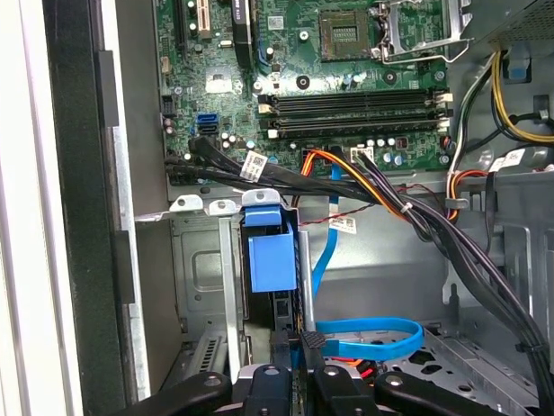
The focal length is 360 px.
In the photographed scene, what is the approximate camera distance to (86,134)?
14.4 centimetres

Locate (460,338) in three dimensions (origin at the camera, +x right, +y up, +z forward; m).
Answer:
(0.163, -0.115, 0.314)

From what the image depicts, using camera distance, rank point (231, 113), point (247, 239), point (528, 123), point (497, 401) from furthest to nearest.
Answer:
point (528, 123)
point (231, 113)
point (497, 401)
point (247, 239)

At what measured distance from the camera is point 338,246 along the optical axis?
33.0cm

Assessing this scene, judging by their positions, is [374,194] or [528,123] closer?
[374,194]

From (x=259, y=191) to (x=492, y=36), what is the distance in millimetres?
235

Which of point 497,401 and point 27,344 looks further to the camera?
point 27,344

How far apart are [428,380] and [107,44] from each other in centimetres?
28.1

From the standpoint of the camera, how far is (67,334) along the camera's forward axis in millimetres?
321

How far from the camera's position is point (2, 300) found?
31.8cm

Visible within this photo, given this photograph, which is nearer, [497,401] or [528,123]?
[497,401]

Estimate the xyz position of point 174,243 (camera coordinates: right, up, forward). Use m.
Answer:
(-0.091, -0.032, 0.318)

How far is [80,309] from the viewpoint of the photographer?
0.480 ft

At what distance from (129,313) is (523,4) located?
0.295 metres

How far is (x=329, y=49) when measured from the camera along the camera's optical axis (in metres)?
0.305

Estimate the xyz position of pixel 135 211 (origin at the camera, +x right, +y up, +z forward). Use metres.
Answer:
(-0.065, -0.001, 0.162)

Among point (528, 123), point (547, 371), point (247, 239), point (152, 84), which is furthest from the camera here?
point (528, 123)

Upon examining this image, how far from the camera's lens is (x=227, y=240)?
0.168m

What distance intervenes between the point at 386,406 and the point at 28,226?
0.338 metres

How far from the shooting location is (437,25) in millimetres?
308

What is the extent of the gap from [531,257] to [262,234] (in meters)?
0.182

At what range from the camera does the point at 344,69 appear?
30.7 centimetres

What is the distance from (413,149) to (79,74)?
26.0cm
